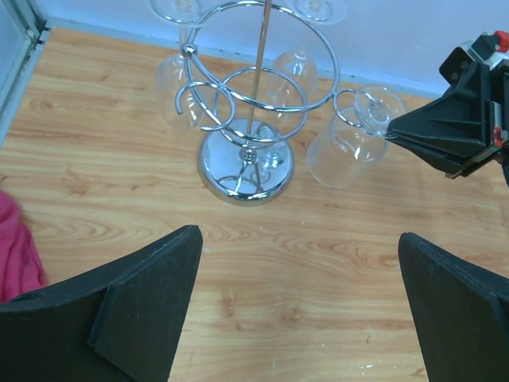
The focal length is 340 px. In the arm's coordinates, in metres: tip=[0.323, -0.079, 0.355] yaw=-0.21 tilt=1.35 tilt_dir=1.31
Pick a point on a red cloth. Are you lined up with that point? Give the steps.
Red cloth: at (0, 270)
Where the gripper would land if it went straight down: (237, 324)
Offset right in the image ≈ -0.268 m
Offset up in the image ≈ 0.037 m
Image right, in the arm's axes = (cos(yaw), sin(yaw)) = (cos(-0.21), sin(-0.21)) = (0.978, -0.208)
Image up, in the arm's axes = (-sin(yaw), cos(yaw)) = (0.208, 0.978)
Move = offset right × image right + offset up × image up = -0.268 × (0.978, -0.208) + 0.037 × (0.208, 0.978) = (-0.254, 0.092) m
Goal = tip + move = (0.323, -0.079) + (-0.254, 0.092) = (0.069, 0.013) m
Distance to move = √((-0.254)² + 0.092²) = 0.270 m
Lined up (within 0.02 m)? 0.270 ≥ 0.02, so no
